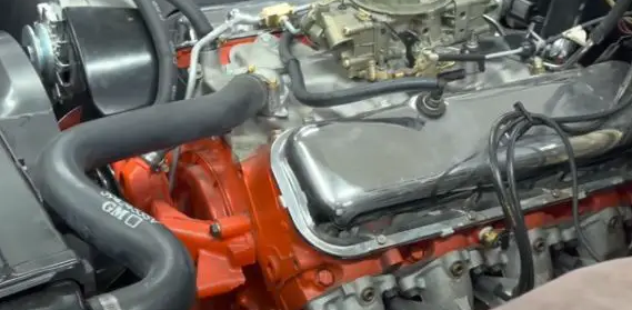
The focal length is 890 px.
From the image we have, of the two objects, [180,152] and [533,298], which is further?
[180,152]

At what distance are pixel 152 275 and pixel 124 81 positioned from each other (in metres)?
0.62

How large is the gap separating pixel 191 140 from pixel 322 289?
12.0 inches

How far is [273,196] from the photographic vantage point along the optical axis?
1386 millimetres

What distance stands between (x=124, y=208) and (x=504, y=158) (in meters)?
0.60

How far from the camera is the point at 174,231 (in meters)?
1.42

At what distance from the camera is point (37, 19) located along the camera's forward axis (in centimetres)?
212

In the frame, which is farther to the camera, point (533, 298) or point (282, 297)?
point (282, 297)

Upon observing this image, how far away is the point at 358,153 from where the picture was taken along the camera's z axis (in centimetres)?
137

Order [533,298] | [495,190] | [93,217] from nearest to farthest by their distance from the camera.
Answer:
1. [533,298]
2. [93,217]
3. [495,190]

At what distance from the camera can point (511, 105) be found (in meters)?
1.50

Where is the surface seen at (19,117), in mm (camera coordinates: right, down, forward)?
(-497, -64, 1494)

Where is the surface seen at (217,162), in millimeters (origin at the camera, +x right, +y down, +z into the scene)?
(-170, 13, 1530)

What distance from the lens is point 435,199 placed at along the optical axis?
1420 millimetres

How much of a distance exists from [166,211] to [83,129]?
0.78 feet

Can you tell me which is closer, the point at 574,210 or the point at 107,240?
the point at 107,240

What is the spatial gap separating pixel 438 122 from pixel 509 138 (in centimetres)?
12

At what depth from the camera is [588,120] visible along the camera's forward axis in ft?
4.87

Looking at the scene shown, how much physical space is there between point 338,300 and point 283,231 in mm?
136

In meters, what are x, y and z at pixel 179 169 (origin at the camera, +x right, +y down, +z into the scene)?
(-0.24, 0.03, 1.59)

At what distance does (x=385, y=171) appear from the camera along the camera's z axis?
136cm

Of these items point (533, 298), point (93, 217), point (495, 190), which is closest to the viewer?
point (533, 298)

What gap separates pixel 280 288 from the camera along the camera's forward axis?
1.42m
